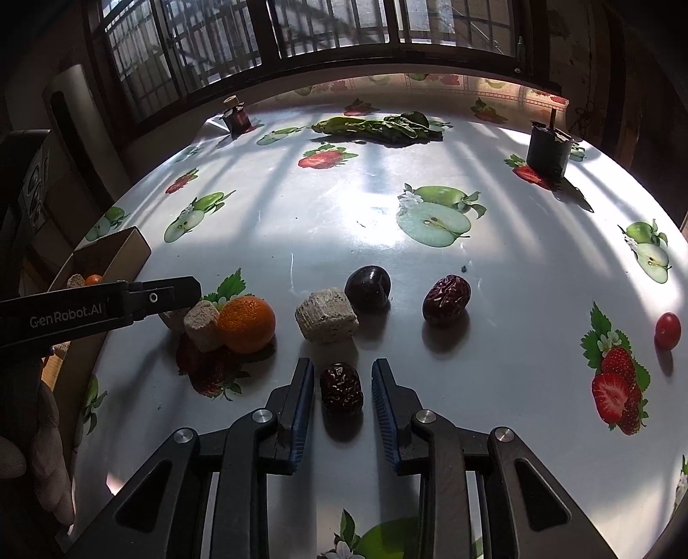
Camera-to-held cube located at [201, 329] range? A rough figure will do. ~13 centimeters.
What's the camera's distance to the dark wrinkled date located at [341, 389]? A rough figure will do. ~11 centimeters.
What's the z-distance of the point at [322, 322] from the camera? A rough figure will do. ~12 centimeters.
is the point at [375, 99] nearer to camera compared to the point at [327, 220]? Nope.
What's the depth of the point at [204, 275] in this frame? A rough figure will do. ~19 centimeters.
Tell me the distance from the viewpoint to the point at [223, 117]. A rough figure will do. ~48 centimeters.
